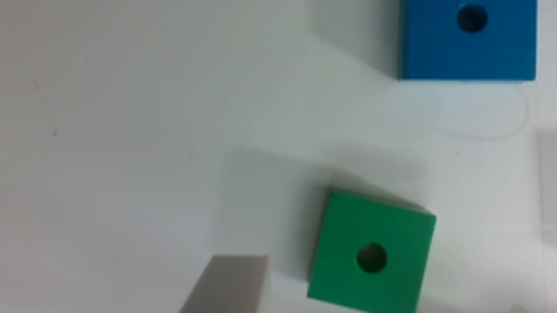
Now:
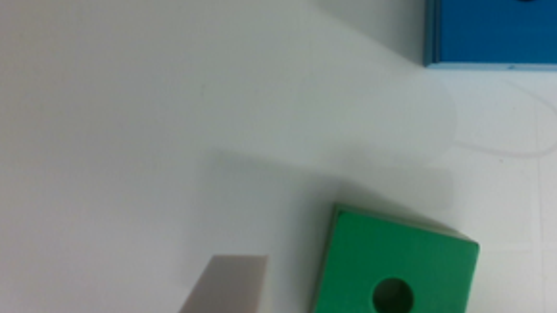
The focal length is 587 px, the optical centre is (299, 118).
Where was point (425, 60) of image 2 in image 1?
[398, 76]
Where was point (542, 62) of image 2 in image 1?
[485, 78]
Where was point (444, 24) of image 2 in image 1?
[410, 50]
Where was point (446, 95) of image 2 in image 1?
[416, 102]
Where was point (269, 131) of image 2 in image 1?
[278, 131]
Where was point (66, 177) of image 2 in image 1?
[124, 168]
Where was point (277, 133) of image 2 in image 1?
[284, 133]
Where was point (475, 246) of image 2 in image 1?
[433, 218]
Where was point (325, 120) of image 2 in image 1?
[321, 122]
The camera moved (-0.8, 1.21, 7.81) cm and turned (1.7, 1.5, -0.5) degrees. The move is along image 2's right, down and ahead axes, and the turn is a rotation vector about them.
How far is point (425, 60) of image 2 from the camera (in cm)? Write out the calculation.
Same point in image 1: (398, 76)
Lens distortion: small
Without the rotation = (398, 76) rotated by (-1.7, -1.5, 0.5) degrees = (382, 94)
Shift in x = 382 - 425 = -43 px
Pixels from centre = 382 - 299 = 83 px
Depth = (focal length * move right - pixels from centre * move ahead) / shift = (587 * (-0.8) - 83 * 7.81) / (-43) = (-469.6 - 648.23) / (-43) = -1117.83 / (-43) = 26.0 cm
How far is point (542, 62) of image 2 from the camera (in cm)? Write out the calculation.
Same point in image 1: (485, 78)
Lens distortion: small
Without the rotation = (485, 78) rotated by (-1.7, -1.5, 0.5) degrees = (468, 97)
Shift in x = 468 - 542 = -74 px
Pixels from centre = 468 - 299 = 169 px
Depth = (focal length * move right - pixels from centre * move ahead) / shift = (587 * (-0.8) - 169 * 7.81) / (-74) = (-469.6 - 1319.89) / (-74) = -1789.49 / (-74) = 24.2 cm
